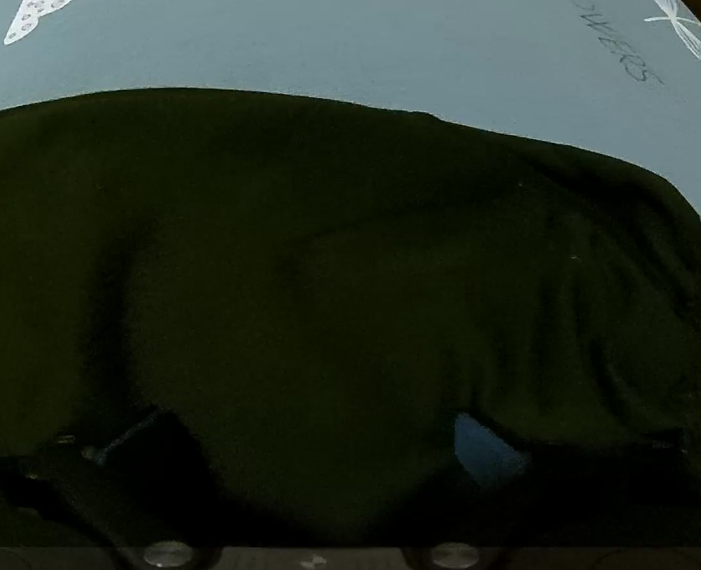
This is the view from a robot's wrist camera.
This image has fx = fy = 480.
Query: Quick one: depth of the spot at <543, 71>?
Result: Approximately 215 millimeters
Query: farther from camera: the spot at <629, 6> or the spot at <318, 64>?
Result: The spot at <629, 6>
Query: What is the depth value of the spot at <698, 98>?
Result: Approximately 223 millimeters
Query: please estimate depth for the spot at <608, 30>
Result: Approximately 244 millimeters
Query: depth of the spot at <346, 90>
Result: Approximately 199 millimeters
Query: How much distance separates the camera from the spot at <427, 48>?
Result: Approximately 216 millimeters
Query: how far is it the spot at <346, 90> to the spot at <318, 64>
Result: Approximately 22 millimeters
